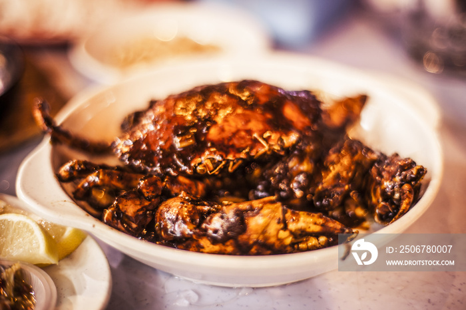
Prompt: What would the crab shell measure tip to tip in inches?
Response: My estimate is 5.3 in.

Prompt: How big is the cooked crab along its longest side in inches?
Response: 8.8 in end to end.

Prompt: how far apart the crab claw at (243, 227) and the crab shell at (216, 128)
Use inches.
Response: The distance is about 2.9 in.

